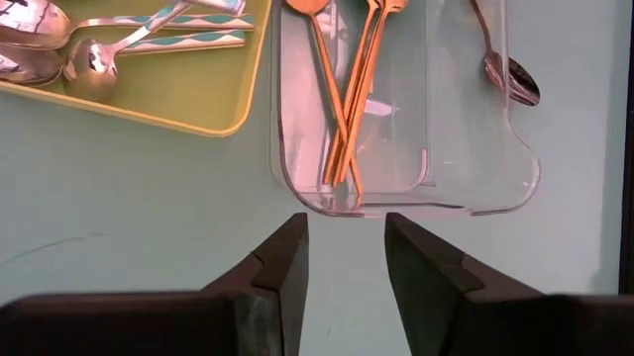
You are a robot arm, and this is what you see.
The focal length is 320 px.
Up or down from the gripper's aim in the wrist cam: how far to the shiny silver spoon at column 525, row 89? Use m. Use signs: + is down.
=> -0.026
Up or down from the gripper's aim in the wrist cam: how far to the blue-and-white diamond-patterned handle at column 228, row 39? Use m. Count down as positive.
=> -0.069
Up or down from the gripper's aim in the wrist cam: how far to the yellow tray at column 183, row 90? Use m. Count down as positive.
=> -0.033
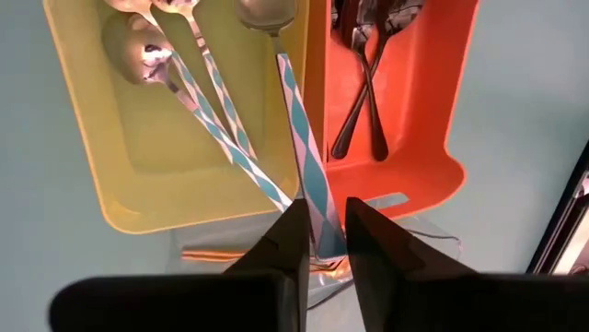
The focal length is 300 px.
Up or down from the gripper's aim in the wrist cam: how far to the orange tray at column 418, row 77? Use m. Positive means down.
=> -0.034
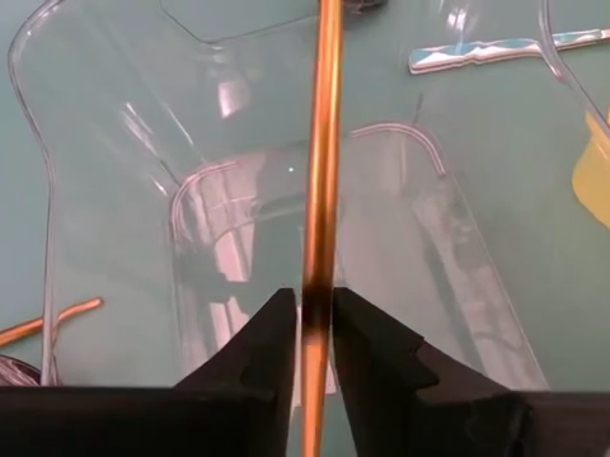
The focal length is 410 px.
Up or down from the gripper's aim in the wrist cam: how far to the silver spoon at column 442, row 57? Use m. Count down as positive.
=> -0.070
